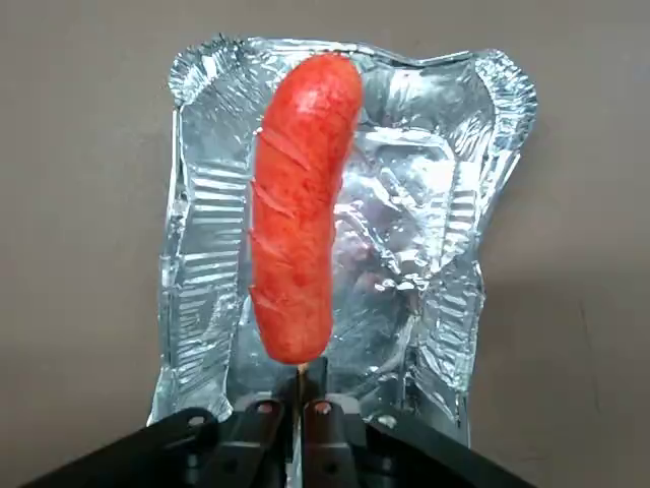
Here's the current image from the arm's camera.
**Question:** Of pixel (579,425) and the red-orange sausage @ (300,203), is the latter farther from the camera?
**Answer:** no

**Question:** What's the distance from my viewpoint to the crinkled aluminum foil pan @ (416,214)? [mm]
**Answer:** ~191 mm

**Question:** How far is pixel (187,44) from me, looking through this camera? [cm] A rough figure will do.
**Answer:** ~22 cm

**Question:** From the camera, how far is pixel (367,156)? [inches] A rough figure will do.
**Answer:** ~8 in

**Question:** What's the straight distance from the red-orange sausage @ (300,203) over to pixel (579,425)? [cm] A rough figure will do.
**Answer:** ~21 cm

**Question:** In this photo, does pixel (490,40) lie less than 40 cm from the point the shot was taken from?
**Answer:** yes

